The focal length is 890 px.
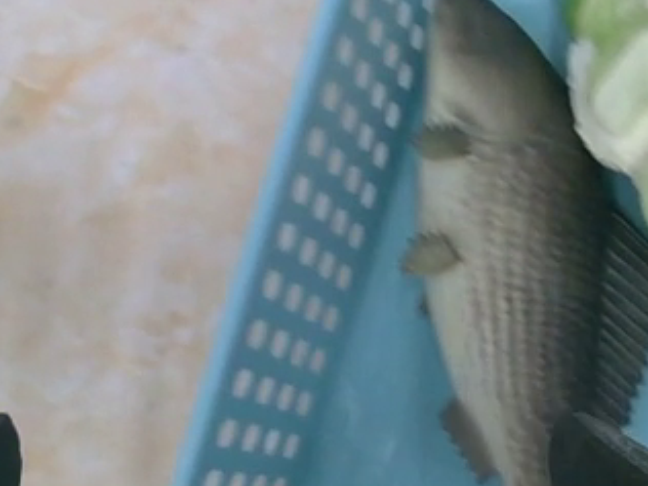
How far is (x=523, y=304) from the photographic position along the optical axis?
0.887 ft

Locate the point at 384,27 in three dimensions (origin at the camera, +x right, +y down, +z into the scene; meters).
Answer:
(0.019, -0.069, 0.294)

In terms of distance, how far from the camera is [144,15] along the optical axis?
394 mm

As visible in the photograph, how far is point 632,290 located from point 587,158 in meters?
0.043

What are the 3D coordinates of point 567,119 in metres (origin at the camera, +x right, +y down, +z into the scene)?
(0.075, -0.038, 0.281)

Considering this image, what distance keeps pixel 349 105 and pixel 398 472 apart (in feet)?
0.411

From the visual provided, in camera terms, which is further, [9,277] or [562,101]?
[9,277]

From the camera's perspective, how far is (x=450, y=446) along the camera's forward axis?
299 millimetres

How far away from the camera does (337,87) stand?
10.79 inches

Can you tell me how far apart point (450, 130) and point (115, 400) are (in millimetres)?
170

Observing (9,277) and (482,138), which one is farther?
(9,277)

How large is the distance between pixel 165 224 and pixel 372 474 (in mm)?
133

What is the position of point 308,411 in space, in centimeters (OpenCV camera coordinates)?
(-0.5, 5.8, 30.0)

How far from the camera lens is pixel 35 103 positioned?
0.401 meters

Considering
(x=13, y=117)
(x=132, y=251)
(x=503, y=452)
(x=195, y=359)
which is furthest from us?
(x=13, y=117)

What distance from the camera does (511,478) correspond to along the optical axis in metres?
0.265

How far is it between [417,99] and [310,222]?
0.267ft

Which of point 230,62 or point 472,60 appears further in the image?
point 230,62

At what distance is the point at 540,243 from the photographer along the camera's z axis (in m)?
0.272

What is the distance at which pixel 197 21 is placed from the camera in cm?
38.4

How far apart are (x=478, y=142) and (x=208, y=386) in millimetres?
113

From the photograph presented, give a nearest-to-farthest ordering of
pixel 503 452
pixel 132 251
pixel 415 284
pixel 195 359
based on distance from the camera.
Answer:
1. pixel 503 452
2. pixel 415 284
3. pixel 195 359
4. pixel 132 251

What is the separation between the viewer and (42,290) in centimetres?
37.4
